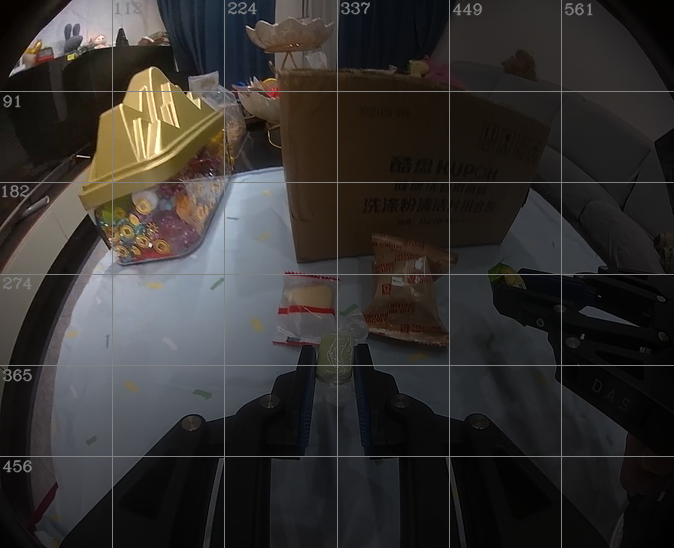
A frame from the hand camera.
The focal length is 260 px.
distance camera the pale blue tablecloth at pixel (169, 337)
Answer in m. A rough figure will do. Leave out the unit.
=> 0.16
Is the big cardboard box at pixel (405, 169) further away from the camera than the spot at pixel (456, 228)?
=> nope
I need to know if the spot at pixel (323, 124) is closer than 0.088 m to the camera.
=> nope
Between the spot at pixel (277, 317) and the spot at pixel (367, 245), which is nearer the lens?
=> spot at pixel (277, 317)
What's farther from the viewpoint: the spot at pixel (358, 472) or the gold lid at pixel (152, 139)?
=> gold lid at pixel (152, 139)
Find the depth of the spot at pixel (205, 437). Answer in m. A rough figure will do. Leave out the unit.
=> 0.06
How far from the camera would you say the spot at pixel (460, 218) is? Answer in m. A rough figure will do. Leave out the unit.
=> 0.21
